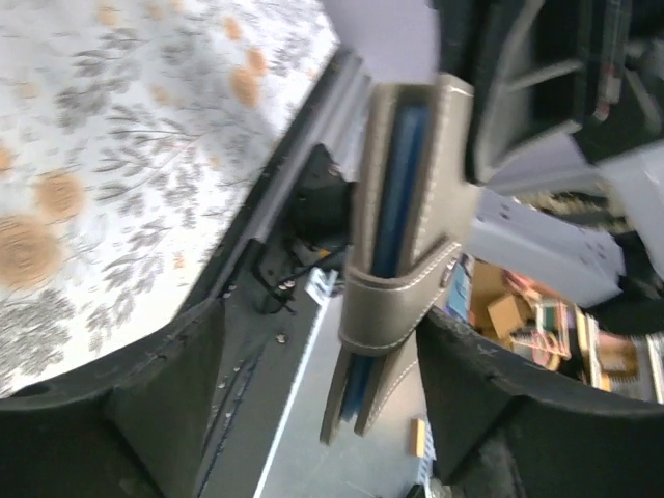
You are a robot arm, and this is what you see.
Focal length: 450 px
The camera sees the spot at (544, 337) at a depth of 397.7 centimetres.
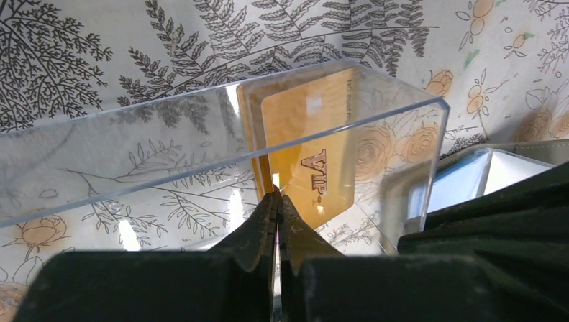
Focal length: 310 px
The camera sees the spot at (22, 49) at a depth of 10.6 centimetres.
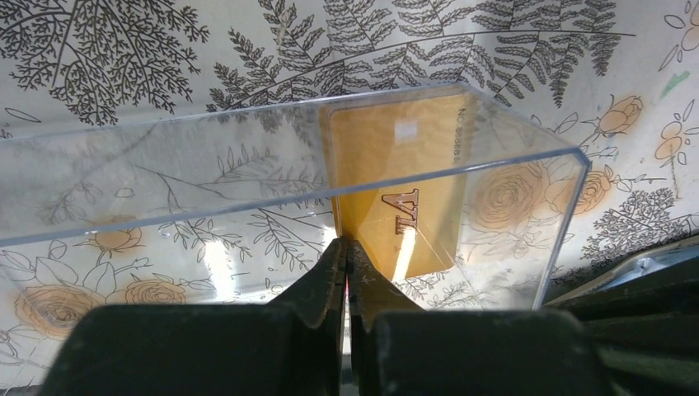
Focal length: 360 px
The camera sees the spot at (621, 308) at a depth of 10.2 centimetres.
